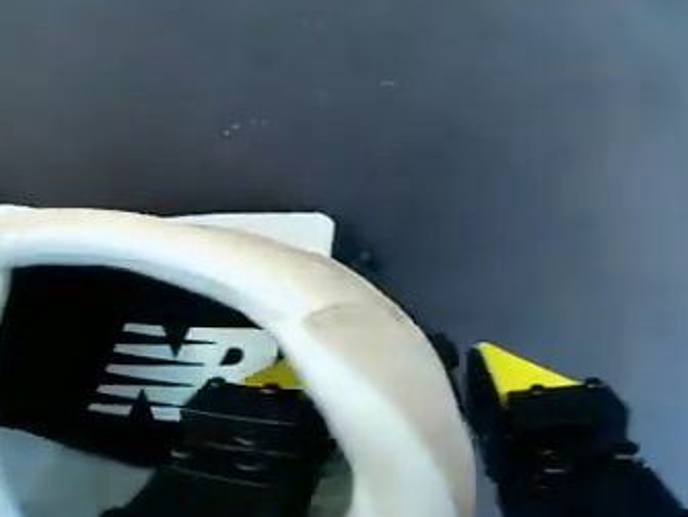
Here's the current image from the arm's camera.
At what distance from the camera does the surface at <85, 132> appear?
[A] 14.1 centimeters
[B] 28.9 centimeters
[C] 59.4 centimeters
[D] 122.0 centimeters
A
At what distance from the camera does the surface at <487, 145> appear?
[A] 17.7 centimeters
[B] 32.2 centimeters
A
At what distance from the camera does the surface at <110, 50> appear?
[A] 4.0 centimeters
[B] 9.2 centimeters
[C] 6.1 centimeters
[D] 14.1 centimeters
D
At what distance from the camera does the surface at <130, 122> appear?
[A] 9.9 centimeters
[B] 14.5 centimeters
B
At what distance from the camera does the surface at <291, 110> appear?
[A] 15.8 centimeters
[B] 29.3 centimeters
A
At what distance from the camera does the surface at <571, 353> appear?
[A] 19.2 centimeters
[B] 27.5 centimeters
A
